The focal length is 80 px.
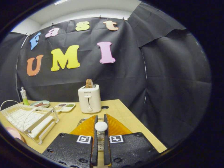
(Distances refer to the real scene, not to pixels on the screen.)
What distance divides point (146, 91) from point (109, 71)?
49.9 centimetres

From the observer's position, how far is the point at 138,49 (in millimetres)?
775

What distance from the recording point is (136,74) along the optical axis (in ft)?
2.597

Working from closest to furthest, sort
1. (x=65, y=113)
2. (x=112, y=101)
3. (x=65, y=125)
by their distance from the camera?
1. (x=65, y=125)
2. (x=65, y=113)
3. (x=112, y=101)

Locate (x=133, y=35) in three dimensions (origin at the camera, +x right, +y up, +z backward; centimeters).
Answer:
(31.8, 72.4, -75.4)

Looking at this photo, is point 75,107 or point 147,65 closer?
point 75,107

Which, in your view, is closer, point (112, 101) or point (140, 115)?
point (112, 101)

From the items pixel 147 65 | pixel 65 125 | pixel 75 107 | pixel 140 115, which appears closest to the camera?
pixel 65 125

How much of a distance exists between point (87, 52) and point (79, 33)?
1.248 ft

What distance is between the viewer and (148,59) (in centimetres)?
69.6

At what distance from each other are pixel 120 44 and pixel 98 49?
0.273 metres

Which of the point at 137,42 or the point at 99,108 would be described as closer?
the point at 99,108

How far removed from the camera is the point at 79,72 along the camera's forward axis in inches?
26.64

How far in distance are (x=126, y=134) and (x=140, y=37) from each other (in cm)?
100.1

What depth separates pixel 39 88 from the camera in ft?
1.770

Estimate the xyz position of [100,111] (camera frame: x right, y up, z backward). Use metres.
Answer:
(-0.067, -0.183, -0.414)

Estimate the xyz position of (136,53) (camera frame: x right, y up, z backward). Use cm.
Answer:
(30.1, 40.0, -77.8)

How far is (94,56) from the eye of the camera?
27.91 inches

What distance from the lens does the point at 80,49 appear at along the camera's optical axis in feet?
2.214

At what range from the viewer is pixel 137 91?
0.809 meters

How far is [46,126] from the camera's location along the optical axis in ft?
0.566

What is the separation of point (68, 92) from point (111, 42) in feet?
2.546

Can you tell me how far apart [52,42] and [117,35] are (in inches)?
32.21
